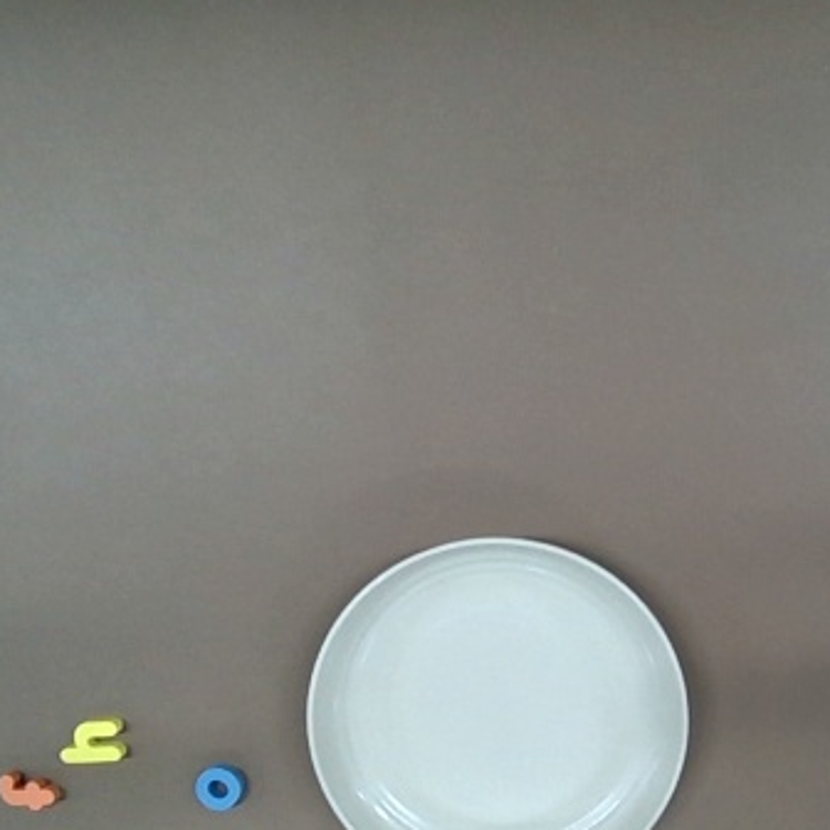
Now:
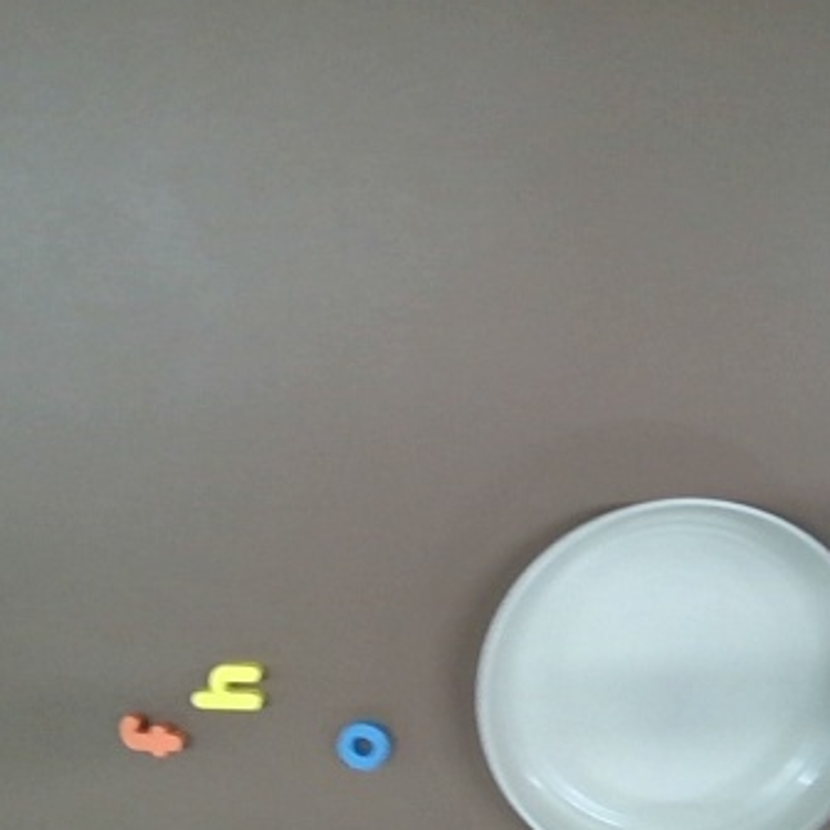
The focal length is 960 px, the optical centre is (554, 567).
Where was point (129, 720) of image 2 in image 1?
[7, 778]
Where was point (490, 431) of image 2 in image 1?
[302, 491]
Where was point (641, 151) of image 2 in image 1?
[410, 229]
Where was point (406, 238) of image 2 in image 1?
[209, 325]
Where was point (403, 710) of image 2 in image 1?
[252, 752]
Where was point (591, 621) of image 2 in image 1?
[413, 659]
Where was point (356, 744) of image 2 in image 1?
[213, 787]
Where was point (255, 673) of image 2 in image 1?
[115, 727]
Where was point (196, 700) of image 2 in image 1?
[64, 756]
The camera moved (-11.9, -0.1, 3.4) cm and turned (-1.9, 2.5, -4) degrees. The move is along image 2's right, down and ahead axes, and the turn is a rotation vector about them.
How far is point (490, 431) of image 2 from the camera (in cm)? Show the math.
Match in image 1: (302, 491)
Lens distortion: small
Without the rotation = (302, 491) rotated by (1.9, -2.5, 4) degrees = (263, 439)
Disparity in x = 263 - 490 = -227 px
Pixels from centre = 263 - 554 = -291 px
Depth = (focal length * move right - pixels from centre * move ahead) / disparity = (960 * (-11.9) - (-291) * 3.4) / (-227) = (-11424 - (-989.4)) / (-227) = -10434.6 / (-227) = 46.0 cm
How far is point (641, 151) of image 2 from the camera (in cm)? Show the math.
Match in image 1: (410, 229)
Lens distortion: small
Without the rotation = (410, 229) rotated by (1.9, -2.5, 4) degrees = (390, 179)
Disparity in x = 390 - 641 = -251 px
Pixels from centre = 390 - 554 = -164 px
Depth = (focal length * move right - pixels from centre * move ahead) / disparity = (960 * (-11.9) - (-164) * 3.4) / (-251) = (-11424 - (-557.6)) / (-251) = -10866.4 / (-251) = 43.3 cm
